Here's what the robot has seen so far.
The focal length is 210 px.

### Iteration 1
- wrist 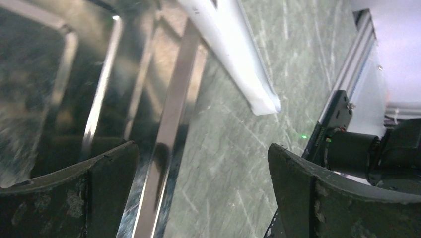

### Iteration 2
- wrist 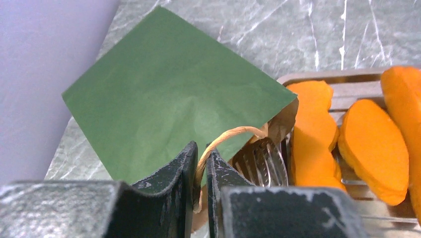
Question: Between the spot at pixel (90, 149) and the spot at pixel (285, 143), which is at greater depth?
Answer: the spot at pixel (90, 149)

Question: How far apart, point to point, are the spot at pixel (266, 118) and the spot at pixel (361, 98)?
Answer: 20.3 cm

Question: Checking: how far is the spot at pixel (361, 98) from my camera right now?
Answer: 32.5 cm

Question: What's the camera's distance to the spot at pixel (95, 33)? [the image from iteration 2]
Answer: 50.5 cm

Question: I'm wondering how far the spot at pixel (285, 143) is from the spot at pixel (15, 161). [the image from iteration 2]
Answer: 46.8 cm

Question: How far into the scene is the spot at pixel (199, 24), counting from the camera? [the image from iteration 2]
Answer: 45.1 cm

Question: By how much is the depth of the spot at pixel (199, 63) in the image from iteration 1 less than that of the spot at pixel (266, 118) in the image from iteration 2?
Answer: 4.7 cm

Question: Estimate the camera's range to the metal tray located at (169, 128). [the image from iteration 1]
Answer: 16.9 cm

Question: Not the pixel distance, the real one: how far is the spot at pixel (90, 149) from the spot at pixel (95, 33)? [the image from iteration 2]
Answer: 28.3 cm

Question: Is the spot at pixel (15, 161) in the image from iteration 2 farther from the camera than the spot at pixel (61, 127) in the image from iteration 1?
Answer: yes

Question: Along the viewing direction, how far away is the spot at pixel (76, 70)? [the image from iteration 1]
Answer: 12.6 cm

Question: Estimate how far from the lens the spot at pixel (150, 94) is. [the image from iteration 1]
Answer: 15.7 cm

